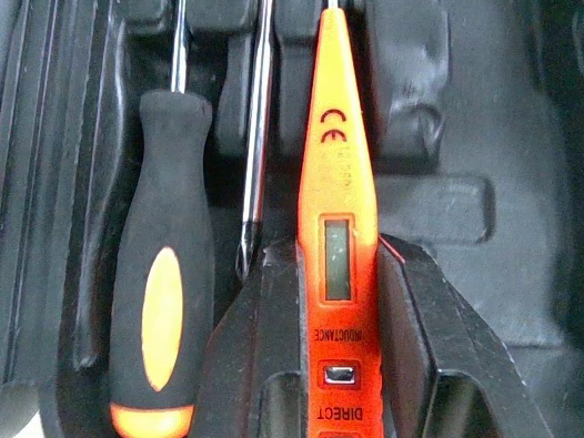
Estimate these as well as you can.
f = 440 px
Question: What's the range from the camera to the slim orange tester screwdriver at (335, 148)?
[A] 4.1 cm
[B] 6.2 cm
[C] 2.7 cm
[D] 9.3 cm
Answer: [D] 9.3 cm

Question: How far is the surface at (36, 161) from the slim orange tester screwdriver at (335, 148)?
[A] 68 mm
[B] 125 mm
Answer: [A] 68 mm

